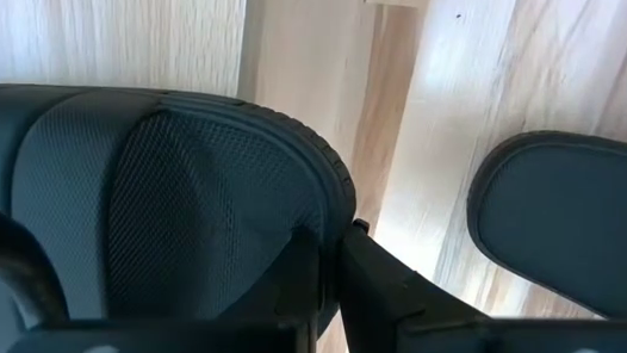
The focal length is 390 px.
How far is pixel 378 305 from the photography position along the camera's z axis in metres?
0.065

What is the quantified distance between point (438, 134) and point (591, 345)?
0.215 meters

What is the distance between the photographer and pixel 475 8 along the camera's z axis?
0.712 feet

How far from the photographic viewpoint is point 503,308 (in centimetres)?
24.8

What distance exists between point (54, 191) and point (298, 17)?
0.198m

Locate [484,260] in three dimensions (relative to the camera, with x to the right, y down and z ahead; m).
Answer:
(0.107, 0.053, 0.246)

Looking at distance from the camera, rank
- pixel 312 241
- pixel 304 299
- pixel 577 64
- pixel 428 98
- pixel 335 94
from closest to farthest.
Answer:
pixel 304 299 < pixel 312 241 < pixel 577 64 < pixel 428 98 < pixel 335 94

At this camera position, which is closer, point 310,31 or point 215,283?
point 215,283

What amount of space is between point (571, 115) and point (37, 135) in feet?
0.795

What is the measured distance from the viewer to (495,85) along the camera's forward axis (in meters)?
0.222

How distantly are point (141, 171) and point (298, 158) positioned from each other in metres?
0.047

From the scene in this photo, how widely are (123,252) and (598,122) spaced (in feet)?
0.758

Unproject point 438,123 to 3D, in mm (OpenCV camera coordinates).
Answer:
(76, -32, 239)

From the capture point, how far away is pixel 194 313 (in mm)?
119

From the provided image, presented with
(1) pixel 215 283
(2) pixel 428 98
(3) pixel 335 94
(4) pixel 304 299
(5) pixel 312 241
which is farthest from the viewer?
(3) pixel 335 94

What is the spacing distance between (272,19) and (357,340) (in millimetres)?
241

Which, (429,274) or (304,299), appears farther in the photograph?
(429,274)

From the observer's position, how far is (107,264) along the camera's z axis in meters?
0.113

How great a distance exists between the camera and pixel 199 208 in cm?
11.4

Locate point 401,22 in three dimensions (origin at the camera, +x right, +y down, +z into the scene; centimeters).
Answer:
(5.2, -9.3, 23.4)

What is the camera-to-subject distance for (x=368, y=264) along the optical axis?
0.077 m

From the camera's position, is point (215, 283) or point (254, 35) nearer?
point (215, 283)

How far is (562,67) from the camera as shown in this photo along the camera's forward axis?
0.207 meters
